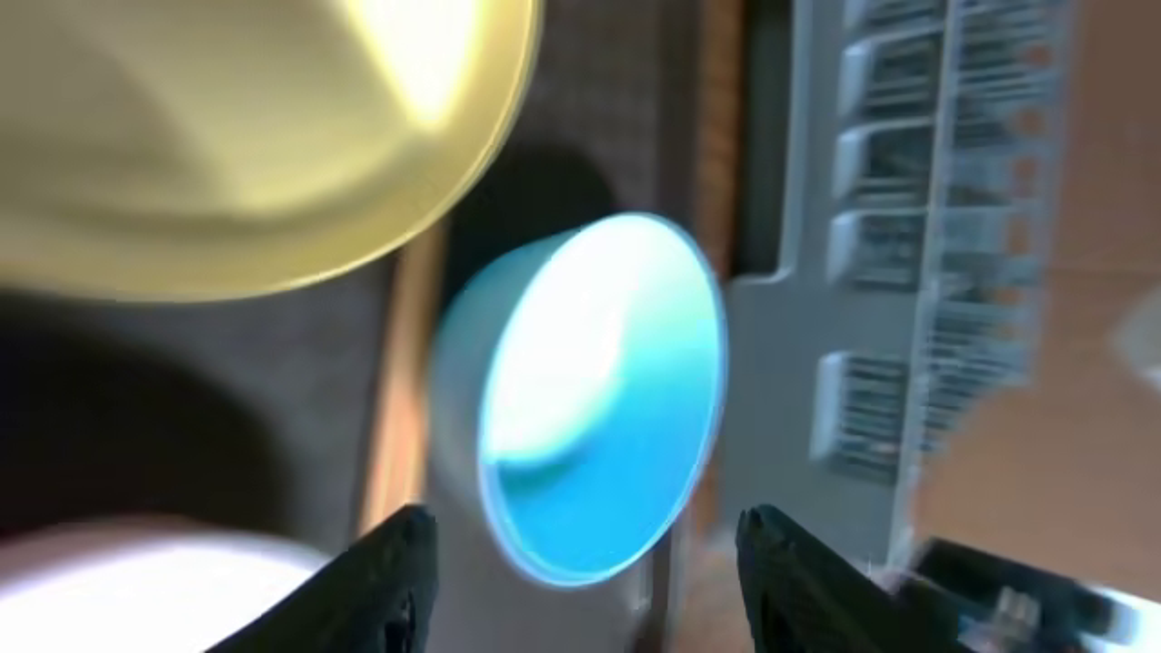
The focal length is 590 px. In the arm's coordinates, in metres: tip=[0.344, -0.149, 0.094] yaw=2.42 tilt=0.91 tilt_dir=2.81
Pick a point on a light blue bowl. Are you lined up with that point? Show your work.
Light blue bowl: at (577, 370)
Going straight down, the gripper lands at: (296, 412)
Error right in the picture ≈ 0.111 m
Error up in the picture ≈ -0.006 m (as if seen from straight overhead; perspective puts the point's pixel above the landing spot)
Picture right, in the arm's axes = (cos(yaw), sin(yaw)) = (cos(2.42), sin(2.42)) = (-0.751, 0.661)
Picture up, in the arm's axes = (-sin(yaw), cos(yaw)) = (-0.661, -0.751)
Move = error right × picture right + error up × picture up = 0.111 × (-0.751, 0.661) + (-0.006) × (-0.661, -0.751) = (-0.079, 0.078) m
New position = tip + move = (0.344, -0.149) + (-0.079, 0.078) = (0.265, -0.071) m
Length of the move = √((-0.079)² + 0.078²) = 0.111 m
Lined up (within 0.02 m)? 0.111 ≥ 0.02, so no
